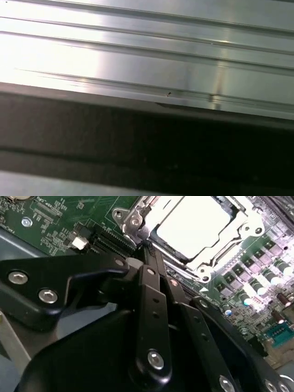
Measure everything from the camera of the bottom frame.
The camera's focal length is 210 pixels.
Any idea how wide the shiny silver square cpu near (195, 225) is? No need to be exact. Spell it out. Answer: Four centimetres
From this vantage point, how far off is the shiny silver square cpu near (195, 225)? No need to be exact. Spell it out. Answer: Fifteen centimetres
